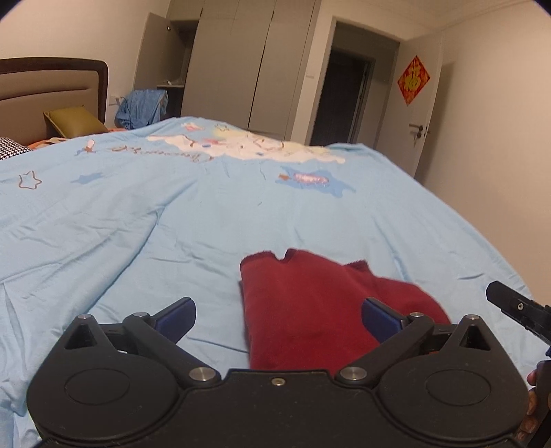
What's the 3D distance the spot at (245, 314) to the spot at (302, 304)? No need to be exact.
=> 63 mm
How far does the camera sit from the spot at (433, 205)? No need to be exact.
=> 773 mm
Is it the spot at (446, 150) or the spot at (245, 314) that's closer to the camera?
=> the spot at (245, 314)
depth check: the spot at (462, 306) vs the spot at (302, 304), which is farther
=> the spot at (462, 306)
Estimate depth: the spot at (311, 88). No need to be exact.
=> 2420 mm
